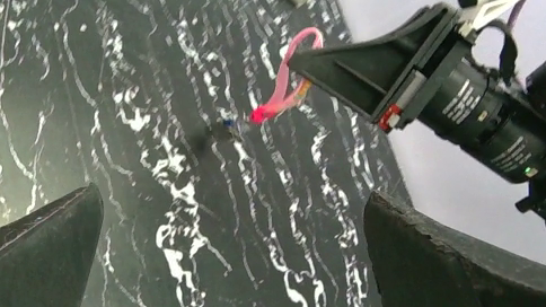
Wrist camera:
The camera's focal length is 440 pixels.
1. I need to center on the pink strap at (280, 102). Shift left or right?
Right
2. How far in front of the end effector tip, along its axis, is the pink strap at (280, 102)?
About 6.9 inches
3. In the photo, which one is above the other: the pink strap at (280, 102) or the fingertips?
The pink strap at (280, 102)
